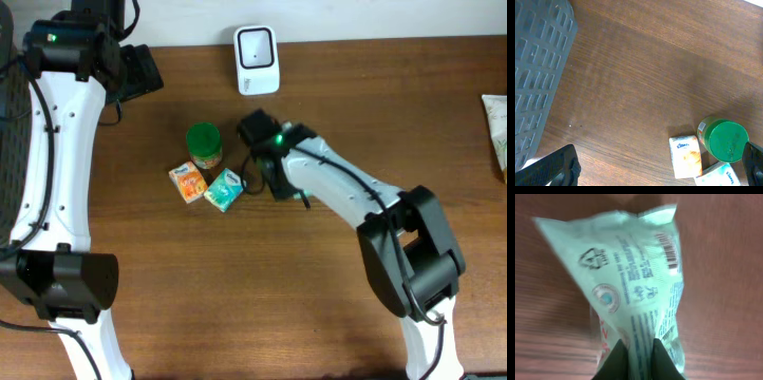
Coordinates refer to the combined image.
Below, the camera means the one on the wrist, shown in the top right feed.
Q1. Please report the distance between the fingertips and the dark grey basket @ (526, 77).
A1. roughly 24.0 cm

